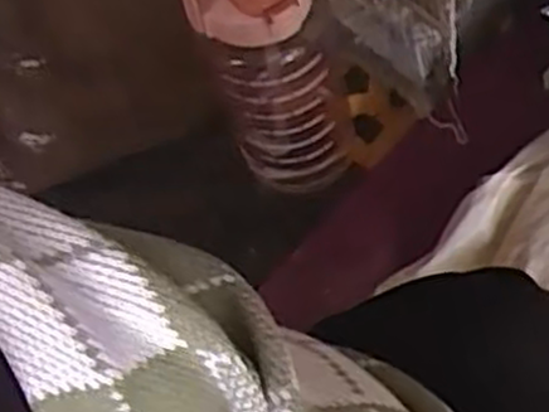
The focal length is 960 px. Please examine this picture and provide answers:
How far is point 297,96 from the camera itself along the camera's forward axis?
0.790 metres

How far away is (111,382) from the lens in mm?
304

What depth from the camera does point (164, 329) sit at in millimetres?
323

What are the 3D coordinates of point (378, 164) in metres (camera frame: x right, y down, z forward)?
(0.105, -0.042, 0.970)

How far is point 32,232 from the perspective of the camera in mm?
301

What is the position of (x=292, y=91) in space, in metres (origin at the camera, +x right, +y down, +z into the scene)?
(0.016, -0.092, 0.785)

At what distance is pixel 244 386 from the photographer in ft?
1.092

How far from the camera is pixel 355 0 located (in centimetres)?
87.6

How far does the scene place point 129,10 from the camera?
91.3 cm

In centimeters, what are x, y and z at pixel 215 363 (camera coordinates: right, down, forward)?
(-2.0, 5.4, 33.2)

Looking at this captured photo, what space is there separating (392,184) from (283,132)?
0.172 meters

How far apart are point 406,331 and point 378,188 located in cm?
56.6

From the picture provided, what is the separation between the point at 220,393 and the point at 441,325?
0.388 feet

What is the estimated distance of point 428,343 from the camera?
40.7 cm

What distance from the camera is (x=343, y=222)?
39.15 inches

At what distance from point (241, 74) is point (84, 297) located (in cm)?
47.9

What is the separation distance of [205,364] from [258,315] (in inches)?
1.24

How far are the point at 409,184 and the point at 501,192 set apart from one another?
20.4 cm
